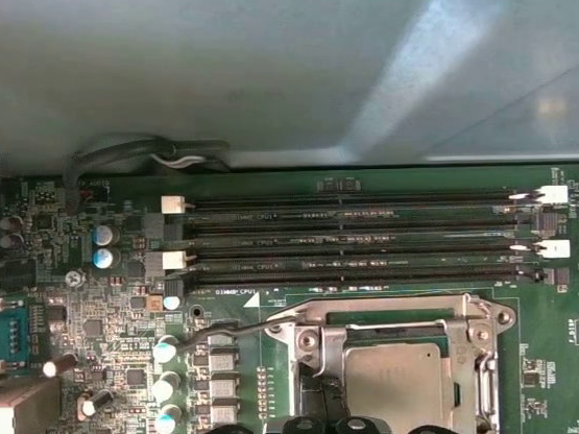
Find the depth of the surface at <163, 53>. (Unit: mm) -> Depth: 70 millimeters.
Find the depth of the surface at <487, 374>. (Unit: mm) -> Depth: 161 millimeters.
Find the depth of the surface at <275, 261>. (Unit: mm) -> Depth: 168 millimeters.
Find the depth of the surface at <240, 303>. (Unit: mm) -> Depth: 169 millimeters.
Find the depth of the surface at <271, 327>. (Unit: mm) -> Depth: 168 millimeters.
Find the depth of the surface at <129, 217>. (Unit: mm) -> Depth: 170 millimeters.
